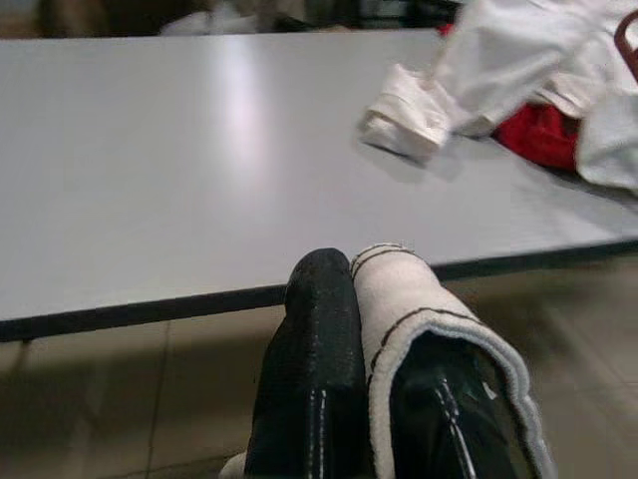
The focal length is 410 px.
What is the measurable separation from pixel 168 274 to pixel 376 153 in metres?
0.205

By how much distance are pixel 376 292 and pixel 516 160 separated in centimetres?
32.4

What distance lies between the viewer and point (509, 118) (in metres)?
0.366

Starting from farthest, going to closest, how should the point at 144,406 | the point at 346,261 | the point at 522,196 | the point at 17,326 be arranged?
1. the point at 144,406
2. the point at 522,196
3. the point at 17,326
4. the point at 346,261

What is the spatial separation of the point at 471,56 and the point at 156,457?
0.894 metres

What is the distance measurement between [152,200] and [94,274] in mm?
79

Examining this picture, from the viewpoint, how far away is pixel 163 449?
0.840 metres

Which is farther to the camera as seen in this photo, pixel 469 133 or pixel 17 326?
pixel 469 133

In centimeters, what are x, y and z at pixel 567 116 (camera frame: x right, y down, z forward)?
(21.7, -11.0, 35.7)

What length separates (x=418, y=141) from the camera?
0.324m

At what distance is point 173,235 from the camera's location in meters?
0.261

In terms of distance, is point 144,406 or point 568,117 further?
point 144,406

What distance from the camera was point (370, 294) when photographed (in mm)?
76

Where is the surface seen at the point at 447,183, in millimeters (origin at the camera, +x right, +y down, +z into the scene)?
(98, -45, 318)

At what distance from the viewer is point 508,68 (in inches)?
13.76

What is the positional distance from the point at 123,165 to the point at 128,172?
0.047 ft

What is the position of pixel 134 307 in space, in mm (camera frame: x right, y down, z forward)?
(-98, 35, 214)

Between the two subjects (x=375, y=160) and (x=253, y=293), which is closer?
(x=253, y=293)

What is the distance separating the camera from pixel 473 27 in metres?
0.351

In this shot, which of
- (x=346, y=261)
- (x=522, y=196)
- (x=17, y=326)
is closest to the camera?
(x=346, y=261)

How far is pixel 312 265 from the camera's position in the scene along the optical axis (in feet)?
0.292

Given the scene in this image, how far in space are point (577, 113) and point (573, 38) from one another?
0.061m

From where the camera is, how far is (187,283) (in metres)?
0.227
